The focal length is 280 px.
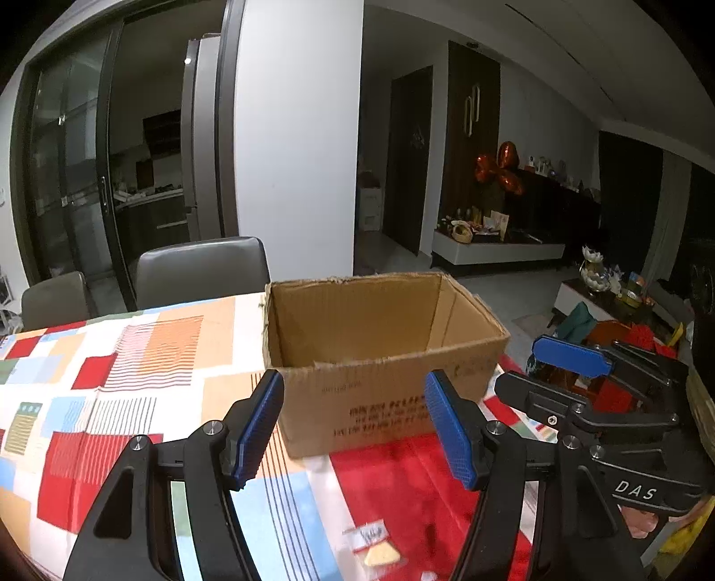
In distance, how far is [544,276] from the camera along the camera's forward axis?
269.1 cm

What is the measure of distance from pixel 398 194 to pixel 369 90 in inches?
62.49

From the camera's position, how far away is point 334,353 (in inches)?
15.18

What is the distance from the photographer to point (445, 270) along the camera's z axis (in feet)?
8.335

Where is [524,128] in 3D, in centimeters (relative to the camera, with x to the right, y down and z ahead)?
(189.6, -195.9, 215.6)

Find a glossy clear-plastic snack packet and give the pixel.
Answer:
(372, 543)

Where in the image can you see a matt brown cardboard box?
[384,357]

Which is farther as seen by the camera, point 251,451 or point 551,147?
point 551,147

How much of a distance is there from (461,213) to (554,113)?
2.164 meters

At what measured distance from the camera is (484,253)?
2301mm

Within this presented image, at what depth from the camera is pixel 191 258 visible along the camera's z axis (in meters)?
0.599

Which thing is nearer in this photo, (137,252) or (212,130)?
(212,130)

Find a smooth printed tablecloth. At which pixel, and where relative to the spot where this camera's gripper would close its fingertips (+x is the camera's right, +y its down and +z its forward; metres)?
(134, 380), offset (-0.370, 0.094, 0.209)

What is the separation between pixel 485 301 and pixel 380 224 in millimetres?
1973

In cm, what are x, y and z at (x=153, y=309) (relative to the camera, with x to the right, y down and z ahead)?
(-47.2, 1.2, 52.3)

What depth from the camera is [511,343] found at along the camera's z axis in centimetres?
164.0

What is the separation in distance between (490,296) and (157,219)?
3666mm

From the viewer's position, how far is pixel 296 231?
4.372 ft

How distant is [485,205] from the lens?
7.932 ft

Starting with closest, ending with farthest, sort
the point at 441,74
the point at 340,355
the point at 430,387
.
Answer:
the point at 430,387
the point at 340,355
the point at 441,74
